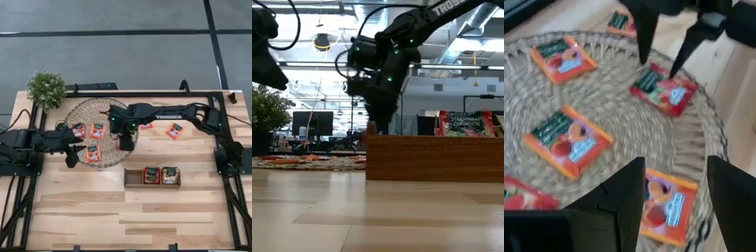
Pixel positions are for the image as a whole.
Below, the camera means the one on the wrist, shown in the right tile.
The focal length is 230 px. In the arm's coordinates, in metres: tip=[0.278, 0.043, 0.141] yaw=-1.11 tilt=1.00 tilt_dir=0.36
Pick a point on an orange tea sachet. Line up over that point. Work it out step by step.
Orange tea sachet: at (666, 205)
Where the gripper would land: (647, 230)
Error right in the picture ≈ 0.018 m
Error up in the picture ≈ 0.023 m
Picture right, in the arm's axes = (cos(yaw), sin(yaw)) = (cos(-1.11), sin(-1.11)) = (0.445, -0.896)
Picture up, in the arm's axes = (-sin(yaw), cos(yaw)) = (0.896, 0.445)
Move = error right · picture right + error up · picture up = 0.018 · (0.445, -0.896) + 0.023 · (0.896, 0.445) = (0.029, -0.006) m
Target = tip + move = (0.278, 0.043) + (0.029, -0.006) = (0.307, 0.037) m
Distance to move = √(0.029² + (-0.006)²) = 0.030 m
Already lined up (within 0.02 m)? 0.030 ≥ 0.02, so no
